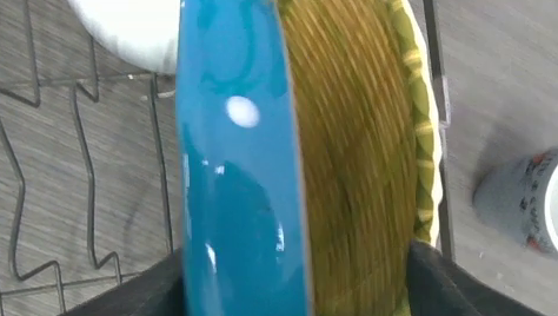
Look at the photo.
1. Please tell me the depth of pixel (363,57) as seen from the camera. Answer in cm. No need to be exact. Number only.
20
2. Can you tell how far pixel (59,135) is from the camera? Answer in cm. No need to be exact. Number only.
30
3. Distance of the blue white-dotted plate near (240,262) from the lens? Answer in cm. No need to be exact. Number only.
10
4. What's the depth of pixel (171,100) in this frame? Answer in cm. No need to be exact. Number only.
32
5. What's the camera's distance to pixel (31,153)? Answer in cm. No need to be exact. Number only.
30
